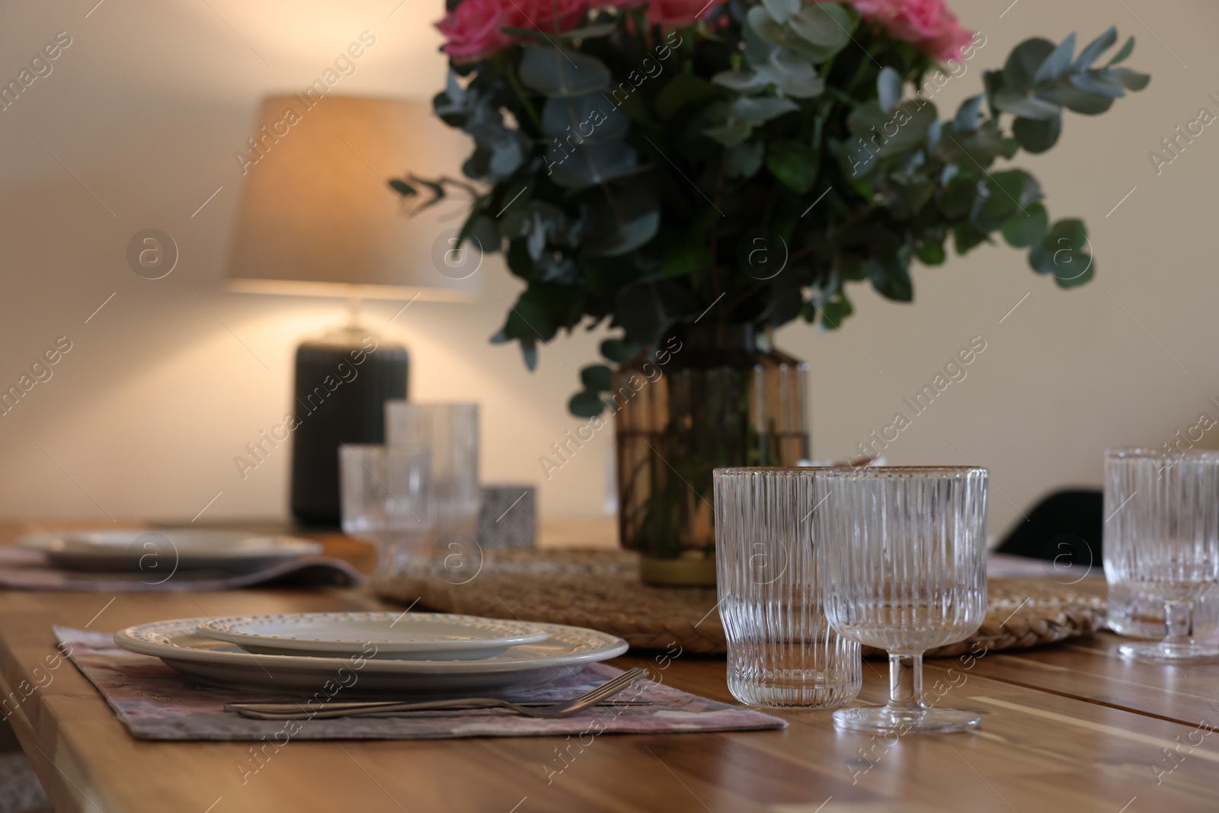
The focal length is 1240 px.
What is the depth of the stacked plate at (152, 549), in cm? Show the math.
Endpoints: (22, 545), (322, 547)
Real span ≈ 30.0 cm
Span in pixels = √((322 − 22)² + (547 − 545)²) = 300 px
Depth = focal length × real span ÷ span in pixels = 1240 × 30.0 ÷ 300 = 124.0 cm
